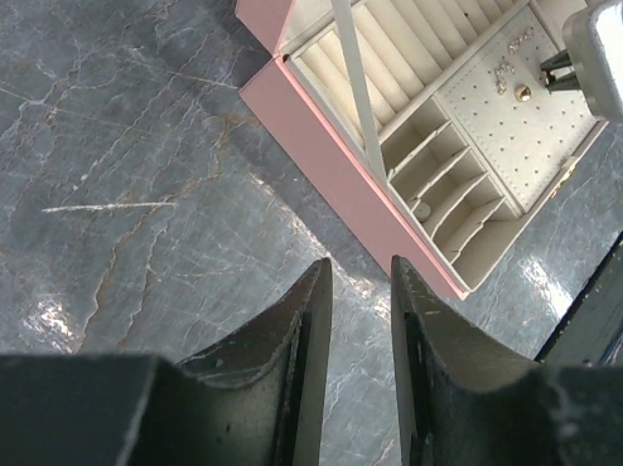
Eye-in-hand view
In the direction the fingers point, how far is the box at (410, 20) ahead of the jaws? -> About 18.8 cm.
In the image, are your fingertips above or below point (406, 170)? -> Below.
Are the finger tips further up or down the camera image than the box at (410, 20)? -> Down.
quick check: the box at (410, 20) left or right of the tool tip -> Right.
